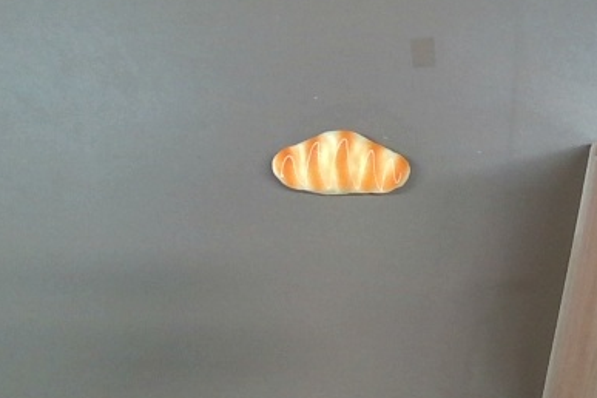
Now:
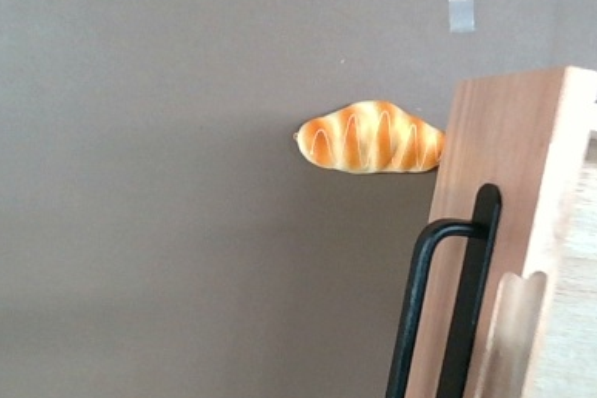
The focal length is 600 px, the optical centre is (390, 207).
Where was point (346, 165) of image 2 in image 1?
[312, 187]
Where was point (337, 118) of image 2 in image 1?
[303, 145]
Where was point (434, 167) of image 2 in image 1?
[395, 189]
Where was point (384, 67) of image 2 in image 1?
[353, 101]
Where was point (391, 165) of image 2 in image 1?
[352, 187]
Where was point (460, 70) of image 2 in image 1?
[423, 101]
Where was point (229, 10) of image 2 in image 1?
[221, 59]
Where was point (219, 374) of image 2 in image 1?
[213, 368]
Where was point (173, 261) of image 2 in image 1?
[176, 268]
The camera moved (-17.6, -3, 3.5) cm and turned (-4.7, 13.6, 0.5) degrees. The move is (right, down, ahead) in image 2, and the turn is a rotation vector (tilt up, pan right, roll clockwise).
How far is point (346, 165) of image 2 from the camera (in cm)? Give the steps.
Same point in image 1: (312, 187)
Lens distortion: small
Corrected for the turn = (312, 187) rotated by (4.7, -13.6, -0.5) degrees = (158, 136)
Shift in x = 158 − 346 = -188 px
Pixels from centre = 158 − 390 = -232 px
Depth = (focal length × move right − pixels from centre × move ahead) / shift = (600 × (-17.6) − (-232) × 3.5) / (-188) = (-10560 − (-812)) / (-188) = -9748 / (-188) = 51.9 cm
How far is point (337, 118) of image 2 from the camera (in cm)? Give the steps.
Same point in image 1: (303, 145)
Lens distortion: small
Corrected for the turn = (303, 145) rotated by (4.7, -13.6, -0.5) degrees = (146, 90)
Shift in x = 146 − 337 = -191 px
Pixels from centre = 146 − 390 = -244 px
Depth = (focal length × move right − pixels from centre × move ahead) / shift = (600 × (-17.6) − (-244) × 3.5) / (-191) = (-10560 − (-854)) / (-191) = -9706 / (-191) = 50.8 cm
